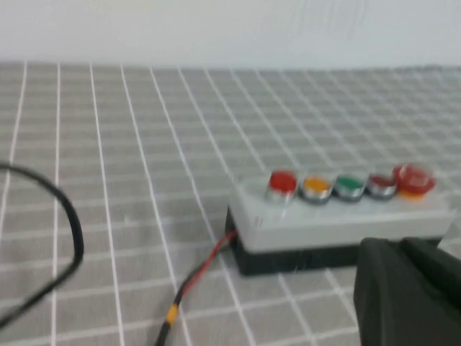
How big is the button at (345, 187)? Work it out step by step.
Real size ≈ 2.6 cm
Edges: (334, 184), (363, 192)
Apparent size = √((363 - 334)² + (192 - 184)²) = 30 px
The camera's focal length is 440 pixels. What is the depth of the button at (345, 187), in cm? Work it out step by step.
Depth = focal length × real size / apparent size = 440 × 2.6 / 30 = 38.1 cm
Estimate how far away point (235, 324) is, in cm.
35.4
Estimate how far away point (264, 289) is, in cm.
38.7
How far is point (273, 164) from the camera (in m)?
0.557
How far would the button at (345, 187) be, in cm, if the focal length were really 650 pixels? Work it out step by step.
Depth = focal length × real size / apparent size = 650 × 2.6 / 30 = 56.3 cm
